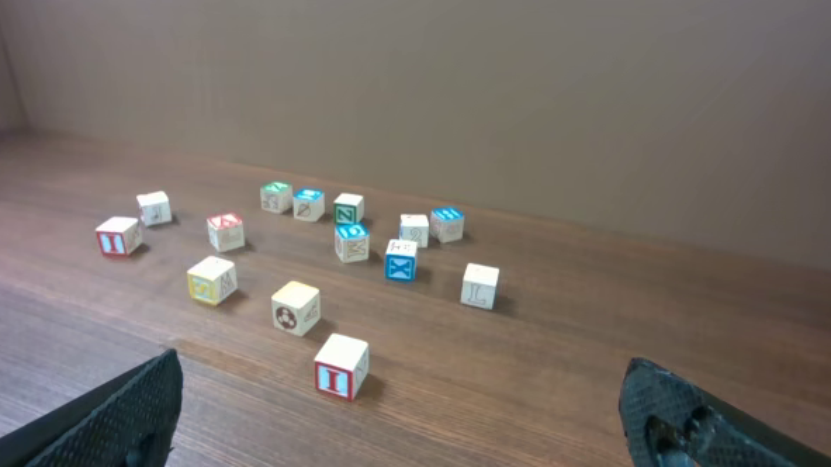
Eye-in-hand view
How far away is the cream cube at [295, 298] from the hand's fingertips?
About 298 mm
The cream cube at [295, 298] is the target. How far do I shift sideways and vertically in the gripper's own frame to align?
Left by 89 mm, down by 150 mm
